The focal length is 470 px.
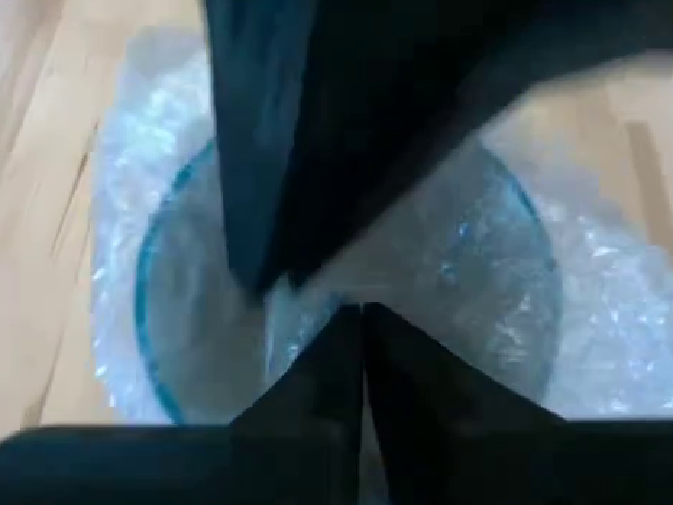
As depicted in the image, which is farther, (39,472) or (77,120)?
(77,120)

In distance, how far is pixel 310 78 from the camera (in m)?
0.07

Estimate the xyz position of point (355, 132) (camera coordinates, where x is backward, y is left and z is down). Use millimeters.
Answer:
(-77, -3, -20)

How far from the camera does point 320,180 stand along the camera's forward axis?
8.5cm

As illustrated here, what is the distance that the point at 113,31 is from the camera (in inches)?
9.06

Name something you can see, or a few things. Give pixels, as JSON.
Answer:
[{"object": "gathered wrap", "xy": [300, 316]}]

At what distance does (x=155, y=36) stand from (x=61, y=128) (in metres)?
0.07

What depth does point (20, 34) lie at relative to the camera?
224mm

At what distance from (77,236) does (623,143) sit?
0.842 feet

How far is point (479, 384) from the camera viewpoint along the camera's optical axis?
7.0cm

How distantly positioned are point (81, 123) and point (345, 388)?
201 millimetres

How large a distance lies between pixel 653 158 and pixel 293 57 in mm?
234

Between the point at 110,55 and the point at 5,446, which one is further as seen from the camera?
the point at 110,55

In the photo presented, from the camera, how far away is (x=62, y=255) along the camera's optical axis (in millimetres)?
188

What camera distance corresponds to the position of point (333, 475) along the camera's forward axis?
3.5 centimetres

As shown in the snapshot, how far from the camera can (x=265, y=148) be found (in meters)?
0.08

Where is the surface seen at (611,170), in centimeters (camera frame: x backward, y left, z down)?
(-22.8, -13.1, -3.9)

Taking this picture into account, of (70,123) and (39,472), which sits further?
(70,123)
